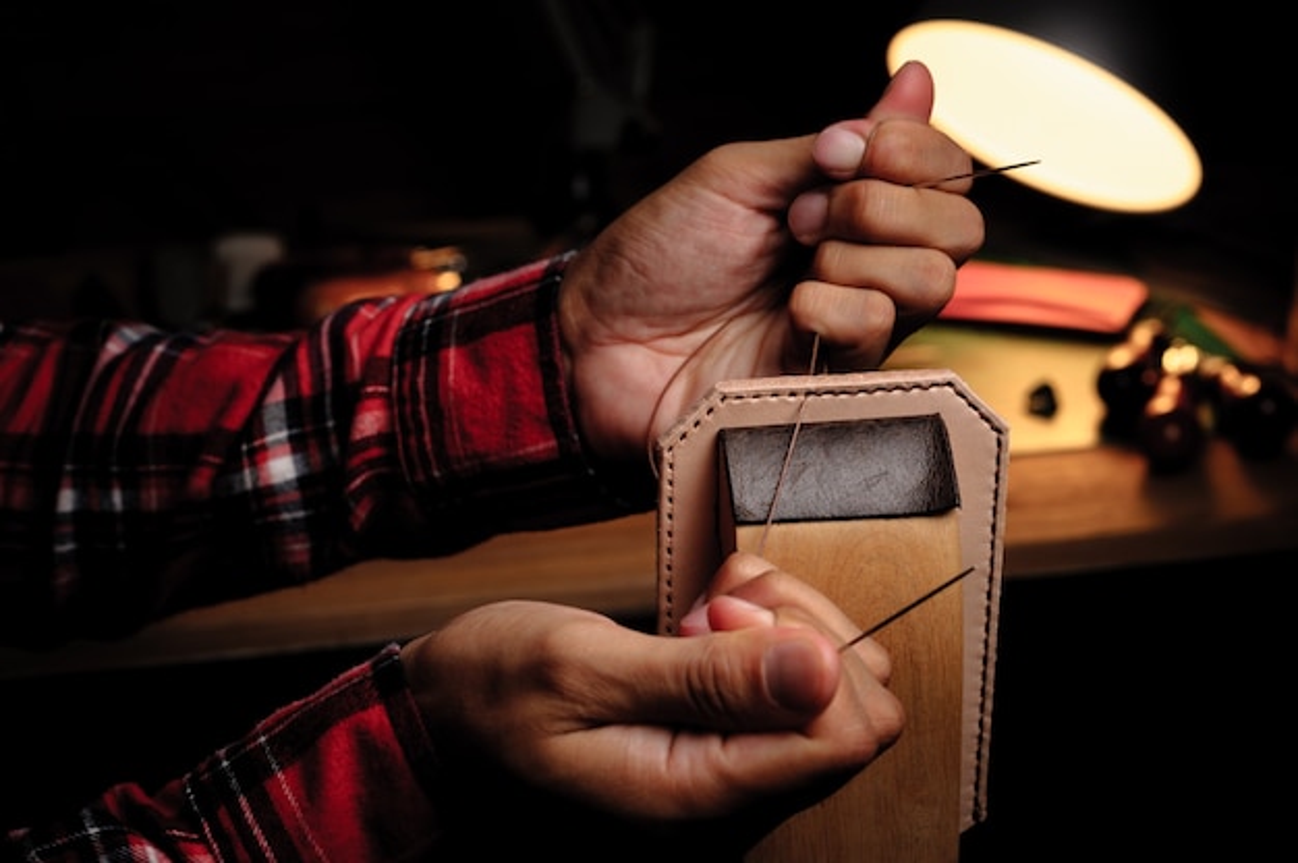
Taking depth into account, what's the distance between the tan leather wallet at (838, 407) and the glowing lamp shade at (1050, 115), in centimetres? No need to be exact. A straight line from the tan leather wallet at (838, 407) to the glowing lamp shade at (1050, 115) would be 45cm long.
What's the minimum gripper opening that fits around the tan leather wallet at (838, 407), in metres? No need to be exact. The width of the tan leather wallet at (838, 407) is 0.11m.
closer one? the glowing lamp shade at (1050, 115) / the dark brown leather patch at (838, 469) Between the dark brown leather patch at (838, 469) and the glowing lamp shade at (1050, 115), the nearer to the camera turns out to be the dark brown leather patch.
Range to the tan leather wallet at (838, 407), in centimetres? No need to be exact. In camera coordinates, the tan leather wallet at (838, 407) has a depth of 52cm.
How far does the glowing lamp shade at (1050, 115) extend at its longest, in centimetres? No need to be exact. A ruler laid along the glowing lamp shade at (1050, 115) would read about 17cm.
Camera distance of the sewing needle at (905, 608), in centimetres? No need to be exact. Measured from the camera, the sewing needle at (905, 608) is 50cm away.
